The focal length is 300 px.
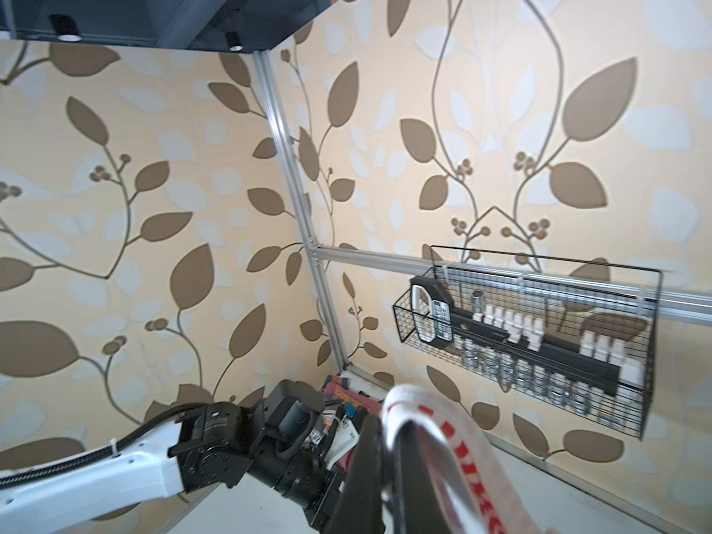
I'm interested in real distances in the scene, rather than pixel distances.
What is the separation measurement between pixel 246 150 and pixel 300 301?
46.1cm

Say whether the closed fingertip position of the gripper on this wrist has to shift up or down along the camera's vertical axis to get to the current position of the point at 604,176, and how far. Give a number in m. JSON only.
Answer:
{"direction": "up", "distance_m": 0.168}

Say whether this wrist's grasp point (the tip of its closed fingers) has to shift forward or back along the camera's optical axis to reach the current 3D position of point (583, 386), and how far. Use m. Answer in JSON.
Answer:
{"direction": "forward", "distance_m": 0.264}

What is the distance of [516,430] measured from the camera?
668 millimetres

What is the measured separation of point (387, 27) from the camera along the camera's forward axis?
1.779 feet

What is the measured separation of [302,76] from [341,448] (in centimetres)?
76.7

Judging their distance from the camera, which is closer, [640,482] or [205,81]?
[640,482]

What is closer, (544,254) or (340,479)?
(340,479)

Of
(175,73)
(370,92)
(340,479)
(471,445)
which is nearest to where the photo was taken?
(471,445)

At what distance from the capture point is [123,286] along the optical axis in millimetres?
712

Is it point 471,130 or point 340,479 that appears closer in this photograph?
point 340,479

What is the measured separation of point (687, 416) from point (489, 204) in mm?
429

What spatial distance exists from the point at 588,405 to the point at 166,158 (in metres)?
0.923

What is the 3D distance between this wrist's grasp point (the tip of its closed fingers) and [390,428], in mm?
11

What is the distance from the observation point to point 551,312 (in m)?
0.494

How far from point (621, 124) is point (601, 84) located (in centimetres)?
5.4

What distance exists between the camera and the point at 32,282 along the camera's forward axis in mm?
620

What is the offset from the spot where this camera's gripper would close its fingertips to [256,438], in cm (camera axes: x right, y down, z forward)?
(-14.0, 16.4, 31.9)

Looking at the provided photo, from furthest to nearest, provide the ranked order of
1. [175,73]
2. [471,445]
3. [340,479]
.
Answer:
1. [175,73]
2. [340,479]
3. [471,445]

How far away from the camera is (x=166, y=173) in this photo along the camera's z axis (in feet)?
2.420

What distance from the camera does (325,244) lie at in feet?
3.140

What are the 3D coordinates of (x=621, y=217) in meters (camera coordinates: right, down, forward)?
(0.379, -0.065, 0.394)

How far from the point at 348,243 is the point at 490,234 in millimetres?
426

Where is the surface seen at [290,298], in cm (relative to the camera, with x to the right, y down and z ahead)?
(-21.0, 9.5, 100.2)

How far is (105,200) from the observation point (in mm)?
673

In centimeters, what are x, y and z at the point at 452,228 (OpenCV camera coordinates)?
(19.8, -7.3, 58.9)

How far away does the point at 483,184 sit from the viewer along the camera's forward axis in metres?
0.511
